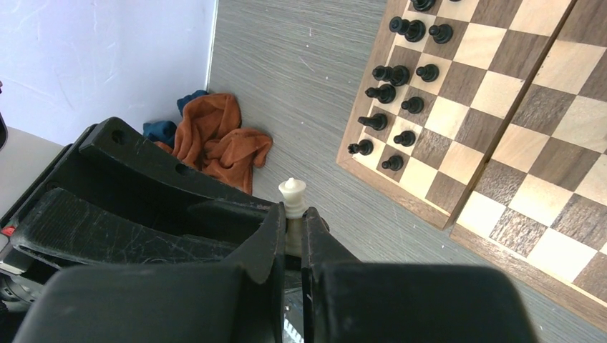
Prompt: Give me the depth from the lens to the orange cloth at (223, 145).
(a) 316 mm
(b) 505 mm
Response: b

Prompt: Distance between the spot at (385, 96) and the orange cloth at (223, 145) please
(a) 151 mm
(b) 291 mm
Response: b

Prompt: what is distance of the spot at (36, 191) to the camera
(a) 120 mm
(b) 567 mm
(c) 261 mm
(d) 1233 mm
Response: a

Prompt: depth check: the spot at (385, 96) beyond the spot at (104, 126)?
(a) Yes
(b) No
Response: a

